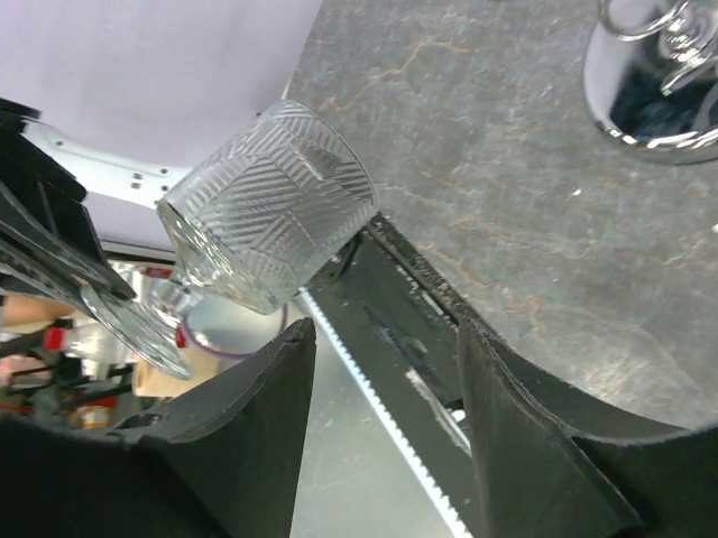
Measured from the camera, is the spot at pixel (x=616, y=277) farther than the spot at pixel (x=405, y=421)? Yes or no?
No.
Measured from the camera, is the spot at pixel (x=454, y=391) farther than the spot at pixel (x=28, y=86)? Yes or no?
No.
Measured from the camera, is the spot at pixel (x=244, y=298) farther than the spot at pixel (x=325, y=85)? Yes or no?
No.
Estimate how far from the lens the spot at pixel (x=99, y=28) is. A rough figure will do.
~674 millimetres.
what's the real distance the spot at pixel (x=325, y=85) to the spot at pixel (x=616, y=277)
A rough figure will do.
~485 millimetres.
